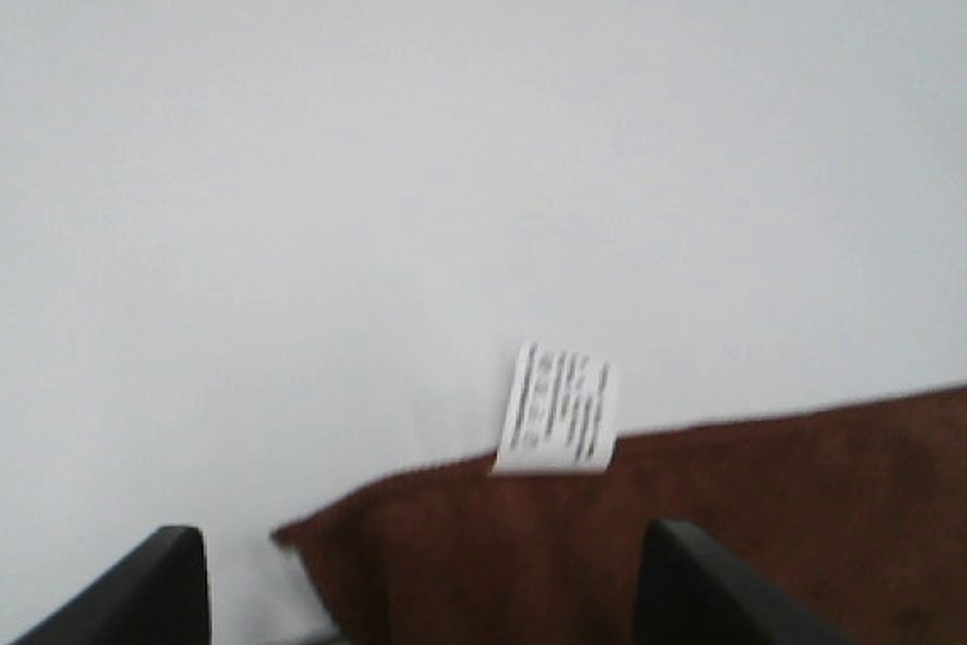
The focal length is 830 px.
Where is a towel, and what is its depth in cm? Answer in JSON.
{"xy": [479, 588], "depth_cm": 18.8}
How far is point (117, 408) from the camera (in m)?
0.21
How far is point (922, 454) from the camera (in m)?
0.22
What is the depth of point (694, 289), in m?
0.25
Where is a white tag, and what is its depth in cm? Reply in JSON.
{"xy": [562, 408], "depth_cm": 20.2}
